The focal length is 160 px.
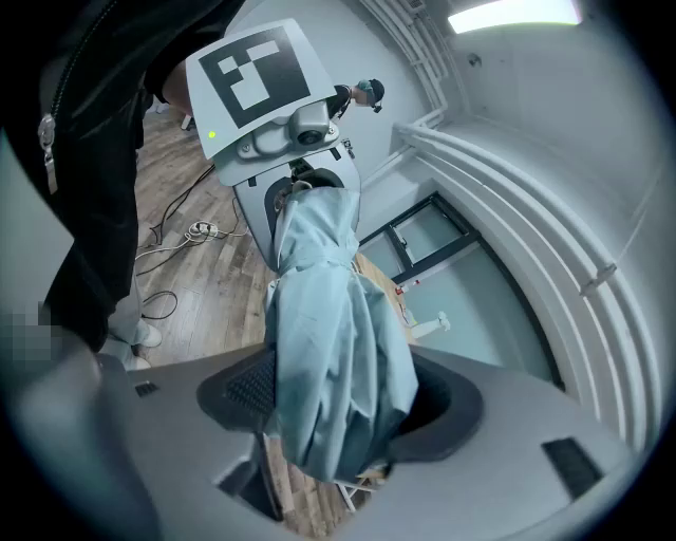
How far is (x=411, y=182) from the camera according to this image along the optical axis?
6.680 ft

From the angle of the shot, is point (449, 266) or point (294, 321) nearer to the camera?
point (294, 321)

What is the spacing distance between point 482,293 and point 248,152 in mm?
1931

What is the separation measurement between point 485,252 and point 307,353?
2077mm

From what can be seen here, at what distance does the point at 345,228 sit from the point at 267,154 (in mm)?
81

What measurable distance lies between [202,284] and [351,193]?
113.0cm

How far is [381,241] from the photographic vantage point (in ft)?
7.891

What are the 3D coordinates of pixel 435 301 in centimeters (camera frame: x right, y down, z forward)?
(105.3, 38.9, 156.3)

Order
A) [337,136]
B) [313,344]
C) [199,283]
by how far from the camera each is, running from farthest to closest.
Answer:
[199,283], [337,136], [313,344]

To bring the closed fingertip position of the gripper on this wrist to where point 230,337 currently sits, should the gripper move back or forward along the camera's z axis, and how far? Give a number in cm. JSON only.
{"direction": "forward", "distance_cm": 70.5}

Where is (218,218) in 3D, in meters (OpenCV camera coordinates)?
(-1.024, -0.405, 1.121)

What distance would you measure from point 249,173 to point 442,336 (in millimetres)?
1853

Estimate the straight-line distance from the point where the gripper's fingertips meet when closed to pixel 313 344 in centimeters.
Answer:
3.5

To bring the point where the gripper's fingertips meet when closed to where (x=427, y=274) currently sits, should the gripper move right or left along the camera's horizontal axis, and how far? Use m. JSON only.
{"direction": "right", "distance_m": 1.052}

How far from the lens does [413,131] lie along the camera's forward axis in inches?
66.49

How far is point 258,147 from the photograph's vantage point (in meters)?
0.088

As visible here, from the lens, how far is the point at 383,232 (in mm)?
2439

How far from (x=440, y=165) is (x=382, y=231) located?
4.261ft

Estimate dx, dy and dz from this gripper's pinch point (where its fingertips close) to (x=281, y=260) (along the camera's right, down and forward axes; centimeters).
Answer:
(-3.8, -5.7, 1.2)

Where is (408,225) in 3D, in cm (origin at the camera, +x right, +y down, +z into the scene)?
(102.9, -60.8, 223.1)

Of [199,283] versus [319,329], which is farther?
[199,283]

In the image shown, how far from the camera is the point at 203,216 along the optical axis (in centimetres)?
100.9

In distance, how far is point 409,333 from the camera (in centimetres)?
110.9

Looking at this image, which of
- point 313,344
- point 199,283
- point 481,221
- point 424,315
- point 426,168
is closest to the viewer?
point 313,344

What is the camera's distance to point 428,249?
73.45 inches

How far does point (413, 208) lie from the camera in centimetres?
217.0

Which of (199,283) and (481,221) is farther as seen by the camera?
(481,221)
